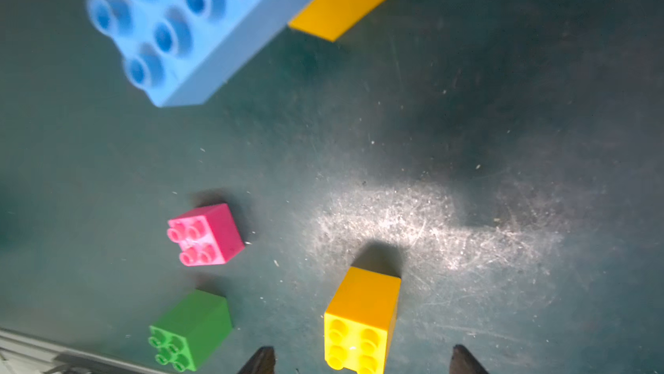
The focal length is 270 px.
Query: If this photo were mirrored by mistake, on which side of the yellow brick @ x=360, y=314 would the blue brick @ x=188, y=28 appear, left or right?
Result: Right.
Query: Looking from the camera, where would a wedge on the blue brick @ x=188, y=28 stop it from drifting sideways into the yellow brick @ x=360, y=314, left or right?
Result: Right.
